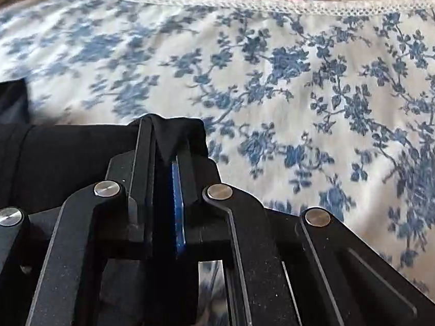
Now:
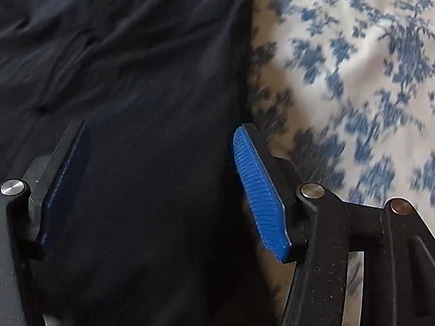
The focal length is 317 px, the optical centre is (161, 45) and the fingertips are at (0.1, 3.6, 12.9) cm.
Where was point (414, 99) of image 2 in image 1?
[422, 253]
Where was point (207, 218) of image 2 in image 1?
out of view
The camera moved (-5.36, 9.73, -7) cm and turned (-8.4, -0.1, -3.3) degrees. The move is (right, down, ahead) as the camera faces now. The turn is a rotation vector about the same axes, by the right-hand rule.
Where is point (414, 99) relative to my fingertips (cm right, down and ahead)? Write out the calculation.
Same point in image 1: (422, 253)
Lens distortion: too large to triangulate
Estimated depth ≈ 22.9 cm
Right of the camera ≈ 24.3 cm
Down from the camera ≈ 5.1 cm
From the fingertips = (right, down, depth) - fingertips = (24.3, 5.1, 22.9) - (0.1, 3.6, 12.9) = (24.2, 1.5, 10.0) cm
Is that point where the fingertips would close? no
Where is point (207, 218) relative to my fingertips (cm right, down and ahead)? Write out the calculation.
Same point in image 1: out of view, so can't triangulate
Estimated depth ≈ 15.6 cm
Right of the camera ≈ 2.6 cm
Down from the camera ≈ 9.6 cm
From the fingertips = (right, down, depth) - fingertips = (2.6, 9.6, 15.6) - (0.1, 3.6, 12.9) = (2.5, 6.0, 2.7) cm
Is that point where the fingertips would close? no
